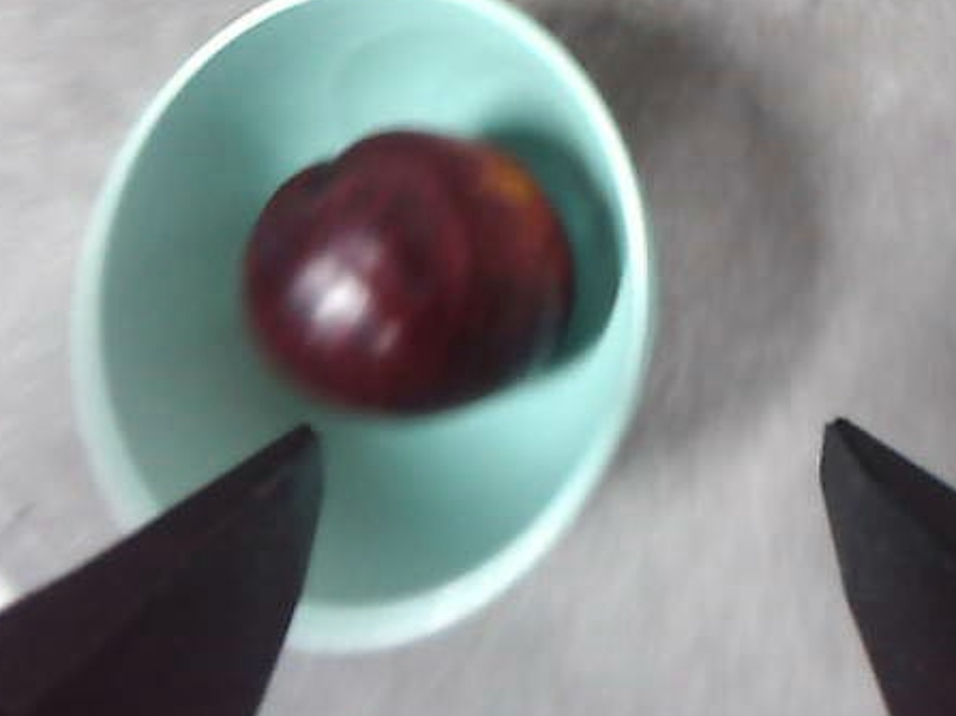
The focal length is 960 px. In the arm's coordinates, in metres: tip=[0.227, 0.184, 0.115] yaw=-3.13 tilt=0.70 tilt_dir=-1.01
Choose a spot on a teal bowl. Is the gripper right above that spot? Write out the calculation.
Teal bowl: pixel (444, 504)
Spot straight below the gripper: (739, 445)
Offset right in the image ≈ -0.053 m
Offset up in the image ≈ -0.011 m
Image right, in the arm's axes = (cos(yaw), sin(yaw)) = (cos(-3.13), sin(-3.13)) = (-1.000, -0.012)
Image up, in the arm's axes = (-sin(yaw), cos(yaw)) = (0.012, -1.000)
Move = offset right × image right + offset up × image up = -0.053 × (-1.000, -0.012) + (-0.011) × (0.012, -1.000) = (0.053, 0.012) m
Goal = tip + move = (0.227, 0.184) + (0.053, 0.012) = (0.280, 0.196) m
Distance to move = √(0.053² + 0.012²) = 0.054 m
Lined up (within 0.02 m)? 0.054 ≥ 0.02, so no
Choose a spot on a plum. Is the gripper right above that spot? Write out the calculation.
Plum: pixel (410, 266)
Spot straight below the gripper: (739, 445)
Offset right in the image ≈ -0.042 m
Offset up in the image ≈ 0.030 m
Image right, in the arm's axes = (cos(yaw), sin(yaw)) = (cos(-3.13), sin(-3.13)) = (-1.000, -0.012)
Image up, in the arm's axes = (-sin(yaw), cos(yaw)) = (0.012, -1.000)
Move = offset right × image right + offset up × image up = -0.042 × (-1.000, -0.012) + 0.030 × (0.012, -1.000) = (0.042, -0.029) m
Goal = tip + move = (0.227, 0.184) + (0.042, -0.029) = (0.269, 0.155) m
Distance to move = √(0.042² + (-0.029)²) = 0.051 m
Lined up (within 0.02 m)? 0.051 ≥ 0.02, so no
